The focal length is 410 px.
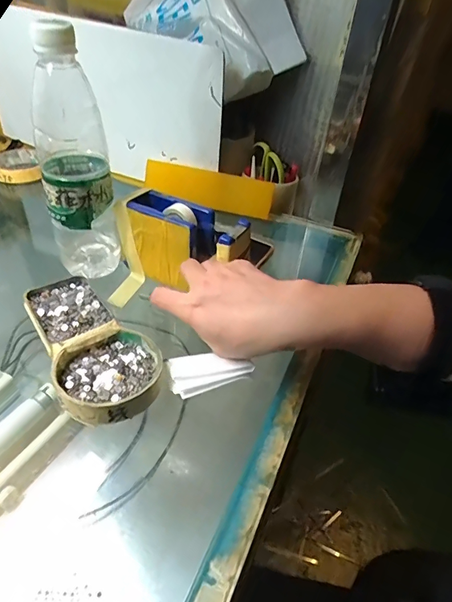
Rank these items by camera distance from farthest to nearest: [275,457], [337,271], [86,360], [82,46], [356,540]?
[356,540] → [82,46] → [337,271] → [86,360] → [275,457]

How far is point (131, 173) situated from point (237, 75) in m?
0.221

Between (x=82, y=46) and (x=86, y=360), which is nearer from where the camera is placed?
(x=86, y=360)

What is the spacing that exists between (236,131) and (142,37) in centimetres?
21.2

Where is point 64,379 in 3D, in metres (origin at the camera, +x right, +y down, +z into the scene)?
(-0.128, 0.062, 0.325)

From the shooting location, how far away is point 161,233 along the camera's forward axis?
1.303ft

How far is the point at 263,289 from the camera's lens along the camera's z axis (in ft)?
1.003

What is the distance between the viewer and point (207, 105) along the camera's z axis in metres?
0.519

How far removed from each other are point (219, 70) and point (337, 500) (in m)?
1.046

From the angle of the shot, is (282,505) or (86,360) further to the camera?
(282,505)

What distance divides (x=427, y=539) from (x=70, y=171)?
1.198m

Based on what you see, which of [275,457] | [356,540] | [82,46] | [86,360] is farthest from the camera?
[356,540]

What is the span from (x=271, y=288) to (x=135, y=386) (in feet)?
0.430

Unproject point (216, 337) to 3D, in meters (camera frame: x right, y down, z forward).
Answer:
(-0.007, 0.029, 0.325)

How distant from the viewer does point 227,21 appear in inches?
20.96

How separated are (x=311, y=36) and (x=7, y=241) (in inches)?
26.40

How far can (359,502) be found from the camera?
110.0 centimetres

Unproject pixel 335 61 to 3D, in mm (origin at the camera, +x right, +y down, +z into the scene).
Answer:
(133, -290, 492)

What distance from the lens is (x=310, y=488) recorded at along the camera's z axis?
109.8cm

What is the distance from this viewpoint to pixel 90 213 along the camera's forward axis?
389 millimetres

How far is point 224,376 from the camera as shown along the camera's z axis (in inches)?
12.92

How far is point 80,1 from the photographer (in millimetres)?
701

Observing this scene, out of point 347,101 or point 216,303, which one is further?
point 347,101
